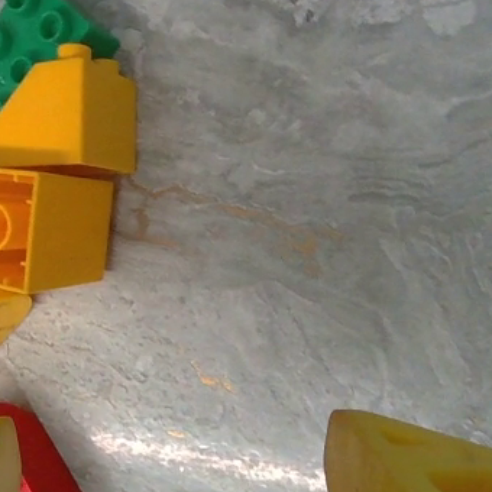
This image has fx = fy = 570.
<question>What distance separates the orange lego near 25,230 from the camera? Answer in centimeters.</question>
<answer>15.3 cm</answer>
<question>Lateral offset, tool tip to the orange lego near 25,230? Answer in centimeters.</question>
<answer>left: 3.9 cm</answer>
